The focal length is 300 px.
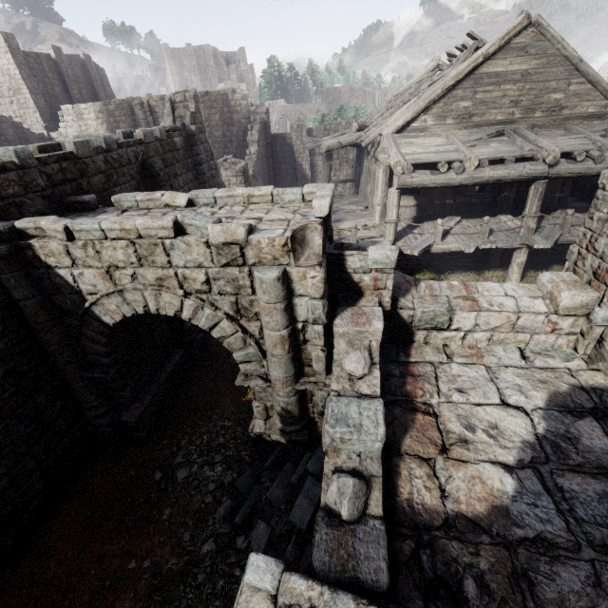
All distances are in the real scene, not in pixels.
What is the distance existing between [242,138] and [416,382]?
87.5 feet

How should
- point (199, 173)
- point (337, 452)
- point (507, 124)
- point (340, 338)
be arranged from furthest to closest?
point (199, 173)
point (507, 124)
point (340, 338)
point (337, 452)

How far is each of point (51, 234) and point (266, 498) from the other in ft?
19.0

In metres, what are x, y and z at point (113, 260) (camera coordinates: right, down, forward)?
(-3.03, -0.69, 4.84)

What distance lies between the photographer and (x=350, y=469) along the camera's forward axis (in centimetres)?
373

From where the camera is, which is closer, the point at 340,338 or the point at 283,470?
the point at 340,338

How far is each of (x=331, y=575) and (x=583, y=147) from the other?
13.0 m

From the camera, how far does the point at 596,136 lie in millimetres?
9656

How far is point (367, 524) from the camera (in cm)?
331

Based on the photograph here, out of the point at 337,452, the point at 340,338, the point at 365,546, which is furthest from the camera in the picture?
the point at 340,338

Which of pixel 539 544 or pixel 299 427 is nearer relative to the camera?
pixel 539 544

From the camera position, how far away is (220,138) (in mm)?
25938

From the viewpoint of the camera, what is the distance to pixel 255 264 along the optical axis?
14.8 feet

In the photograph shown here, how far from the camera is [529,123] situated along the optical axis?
10.9 m

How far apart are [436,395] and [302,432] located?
2666 millimetres

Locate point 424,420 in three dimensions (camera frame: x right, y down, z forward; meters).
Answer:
(1.85, 1.79, 4.69)

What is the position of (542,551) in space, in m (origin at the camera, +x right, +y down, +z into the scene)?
(2.55, 2.65, 3.25)

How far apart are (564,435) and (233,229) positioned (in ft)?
18.1

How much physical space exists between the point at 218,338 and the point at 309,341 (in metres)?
1.61

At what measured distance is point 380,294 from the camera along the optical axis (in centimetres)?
541

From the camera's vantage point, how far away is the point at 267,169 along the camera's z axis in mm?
26266

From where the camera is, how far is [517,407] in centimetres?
476

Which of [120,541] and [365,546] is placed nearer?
[365,546]
